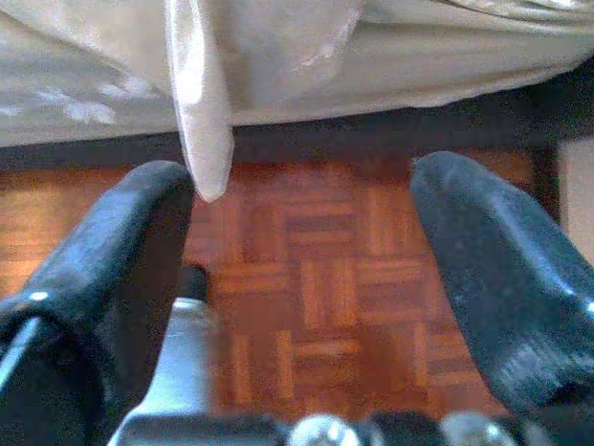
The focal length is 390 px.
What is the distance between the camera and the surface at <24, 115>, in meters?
0.320 meters.
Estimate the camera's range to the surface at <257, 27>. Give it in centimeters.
19.4 centimeters.
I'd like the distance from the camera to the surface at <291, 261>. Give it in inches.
27.1 inches.
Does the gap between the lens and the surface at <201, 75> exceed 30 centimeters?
Nope.
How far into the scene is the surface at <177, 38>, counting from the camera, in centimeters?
16.3 centimeters.
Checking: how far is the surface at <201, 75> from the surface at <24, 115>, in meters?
0.240 meters.
